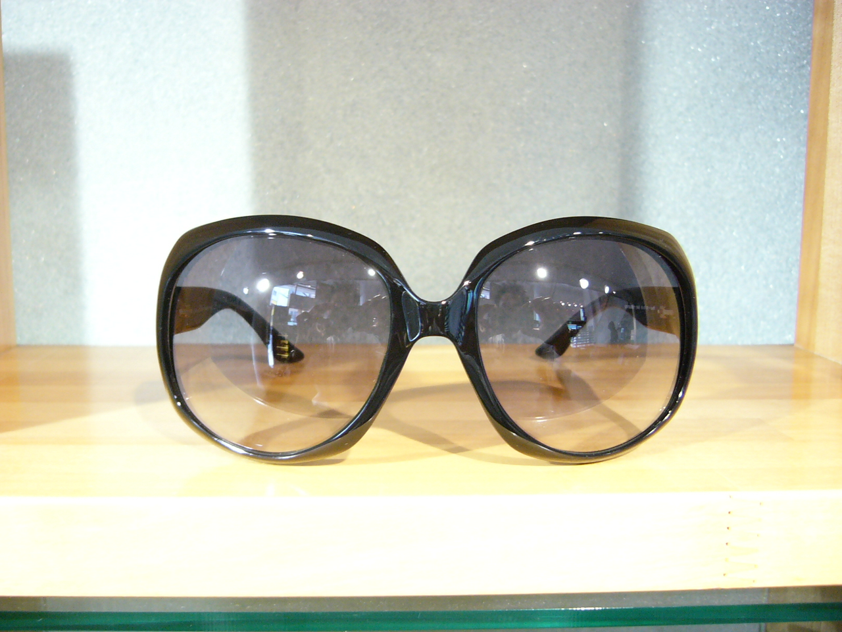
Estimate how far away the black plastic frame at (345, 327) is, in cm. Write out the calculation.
Endpoints: (159, 337), (695, 337)
Actual span ≈ 17.7 cm
Span in pixels = 695 - 159 = 536 px
Focal length ≈ 850 px
Distance from the camera = focal length * actual span / span in pixels = 850 * 17.7 / 536 = 28.1 cm
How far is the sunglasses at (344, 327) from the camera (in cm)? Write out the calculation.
Endpoints: (159, 337), (697, 341)
Actual span ≈ 17.8 cm
Span in pixels = sqrt((697 - 159)^2 + (341 - 337)^2) = 538 px
Distance from the camera = focal length * actual span / span in pixels = 850 * 17.8 / 538 = 28.1 cm
